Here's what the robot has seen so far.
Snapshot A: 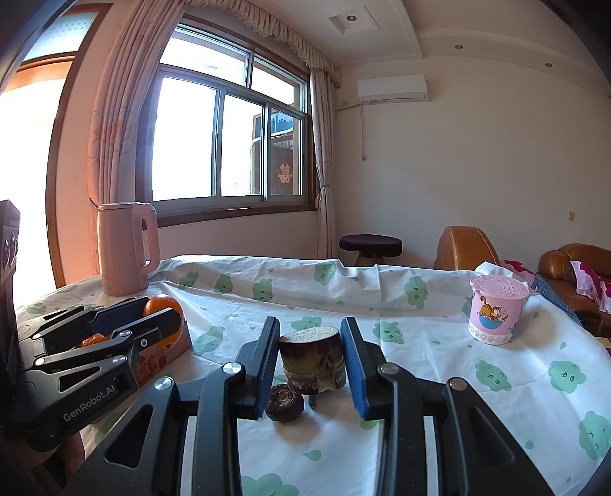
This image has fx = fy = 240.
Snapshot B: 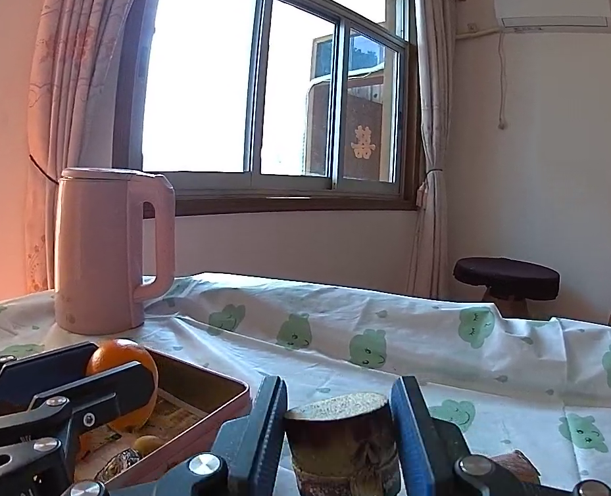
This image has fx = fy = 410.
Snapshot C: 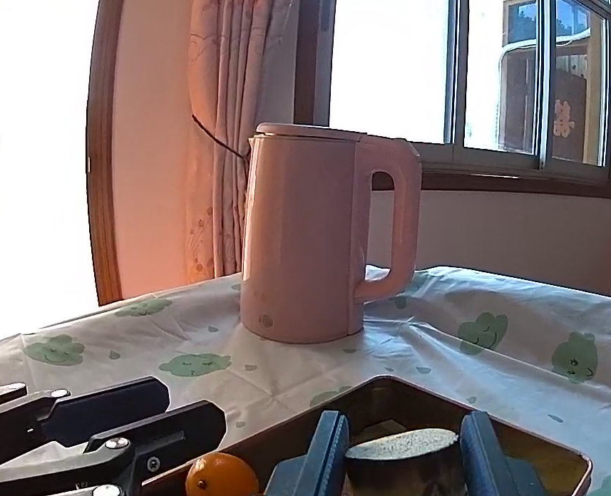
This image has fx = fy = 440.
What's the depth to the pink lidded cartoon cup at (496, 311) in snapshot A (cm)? 24.3cm
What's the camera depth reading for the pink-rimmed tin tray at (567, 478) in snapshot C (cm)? 17.4cm
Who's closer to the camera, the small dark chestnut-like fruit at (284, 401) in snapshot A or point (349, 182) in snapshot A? the small dark chestnut-like fruit at (284, 401) in snapshot A
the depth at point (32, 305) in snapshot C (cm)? 98.9cm
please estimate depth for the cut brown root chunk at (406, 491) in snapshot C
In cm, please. 9.1cm
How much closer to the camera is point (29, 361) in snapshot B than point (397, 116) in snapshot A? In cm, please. 189.9cm
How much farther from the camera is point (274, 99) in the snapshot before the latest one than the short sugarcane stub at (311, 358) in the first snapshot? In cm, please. 161.3cm
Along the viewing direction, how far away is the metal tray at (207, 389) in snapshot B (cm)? 30.9cm
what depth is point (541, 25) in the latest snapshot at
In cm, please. 155.0cm
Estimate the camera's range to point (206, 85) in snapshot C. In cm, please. 96.7cm
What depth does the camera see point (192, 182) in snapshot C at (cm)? 103.4cm
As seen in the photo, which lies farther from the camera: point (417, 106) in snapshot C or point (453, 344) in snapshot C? point (417, 106) in snapshot C
